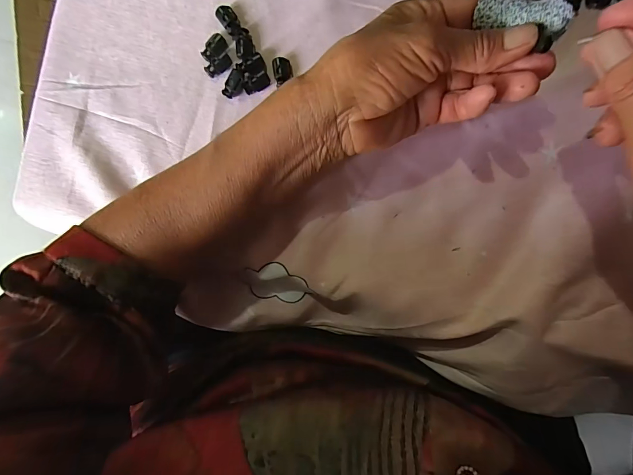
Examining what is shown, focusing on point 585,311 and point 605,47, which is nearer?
point 605,47

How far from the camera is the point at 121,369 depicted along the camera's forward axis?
0.198 metres

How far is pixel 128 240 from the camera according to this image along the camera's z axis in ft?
0.689

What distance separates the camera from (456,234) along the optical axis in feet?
0.811

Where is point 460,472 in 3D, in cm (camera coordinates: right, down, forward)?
(6.7, 10.9, 16.5)

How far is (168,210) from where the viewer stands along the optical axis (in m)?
0.210

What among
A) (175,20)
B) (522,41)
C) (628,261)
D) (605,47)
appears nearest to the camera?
(605,47)

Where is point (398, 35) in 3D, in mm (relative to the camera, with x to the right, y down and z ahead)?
(42, -103, 180)

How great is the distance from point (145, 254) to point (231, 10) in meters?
0.195

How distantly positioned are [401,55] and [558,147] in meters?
0.136

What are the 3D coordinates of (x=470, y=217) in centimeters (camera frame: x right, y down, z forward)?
(10.7, -1.4, 24.6)

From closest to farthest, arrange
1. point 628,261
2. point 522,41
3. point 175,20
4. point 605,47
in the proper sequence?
point 605,47 < point 522,41 < point 628,261 < point 175,20

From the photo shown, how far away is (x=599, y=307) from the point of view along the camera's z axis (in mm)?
235

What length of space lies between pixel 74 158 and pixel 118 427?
0.696ft

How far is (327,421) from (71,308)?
153 millimetres

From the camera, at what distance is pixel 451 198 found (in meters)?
0.247

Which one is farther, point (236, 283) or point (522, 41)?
point (236, 283)

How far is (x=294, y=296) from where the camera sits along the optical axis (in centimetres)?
28.9

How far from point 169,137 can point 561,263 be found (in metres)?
0.291

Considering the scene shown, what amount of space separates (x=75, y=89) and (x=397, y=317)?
1.012ft

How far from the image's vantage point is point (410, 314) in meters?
0.250

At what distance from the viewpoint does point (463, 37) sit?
185 millimetres
